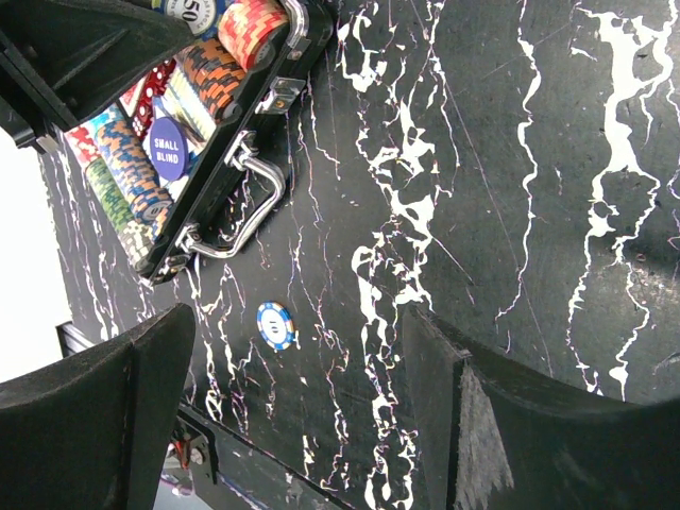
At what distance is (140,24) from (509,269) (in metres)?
0.221

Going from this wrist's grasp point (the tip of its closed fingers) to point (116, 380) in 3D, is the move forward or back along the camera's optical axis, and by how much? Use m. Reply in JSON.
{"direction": "back", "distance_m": 0.058}

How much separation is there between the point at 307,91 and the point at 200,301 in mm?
234

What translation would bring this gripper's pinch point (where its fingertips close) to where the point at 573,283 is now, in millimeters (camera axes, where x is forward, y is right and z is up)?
(69, 123, 6)

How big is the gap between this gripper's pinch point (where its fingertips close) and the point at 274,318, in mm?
219

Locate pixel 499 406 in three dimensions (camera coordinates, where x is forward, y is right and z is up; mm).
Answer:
(71, 24, -23)

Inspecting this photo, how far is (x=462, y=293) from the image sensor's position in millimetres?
255

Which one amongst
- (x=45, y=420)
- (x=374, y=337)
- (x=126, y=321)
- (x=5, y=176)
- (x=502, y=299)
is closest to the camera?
(x=45, y=420)

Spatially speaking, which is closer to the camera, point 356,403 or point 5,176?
point 356,403

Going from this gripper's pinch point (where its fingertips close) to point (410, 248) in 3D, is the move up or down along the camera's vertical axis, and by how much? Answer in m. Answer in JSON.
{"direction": "up", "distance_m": 0.023}

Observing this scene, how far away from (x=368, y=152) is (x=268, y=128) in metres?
0.077

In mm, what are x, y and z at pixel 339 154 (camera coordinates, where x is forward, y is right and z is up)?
(287, -1, 62)

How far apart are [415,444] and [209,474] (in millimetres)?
301

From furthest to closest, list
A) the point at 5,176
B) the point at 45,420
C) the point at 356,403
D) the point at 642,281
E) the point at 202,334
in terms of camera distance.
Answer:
1. the point at 5,176
2. the point at 202,334
3. the point at 356,403
4. the point at 642,281
5. the point at 45,420

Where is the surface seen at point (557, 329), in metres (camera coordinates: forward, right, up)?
(0.227, 0.105, -0.036)

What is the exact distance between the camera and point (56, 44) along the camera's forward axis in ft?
0.680

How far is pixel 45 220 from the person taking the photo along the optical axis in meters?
0.670

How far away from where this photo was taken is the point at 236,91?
0.891 feet

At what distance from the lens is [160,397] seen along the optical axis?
11.6cm

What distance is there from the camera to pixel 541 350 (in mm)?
234

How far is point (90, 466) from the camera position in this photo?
3.15 inches

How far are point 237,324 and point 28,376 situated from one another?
32.1cm

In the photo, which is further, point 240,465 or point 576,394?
point 240,465

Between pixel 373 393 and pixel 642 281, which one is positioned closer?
pixel 642 281

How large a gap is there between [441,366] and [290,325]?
0.857 feet

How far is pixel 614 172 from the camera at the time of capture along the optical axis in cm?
19.7

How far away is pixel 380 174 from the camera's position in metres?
0.271
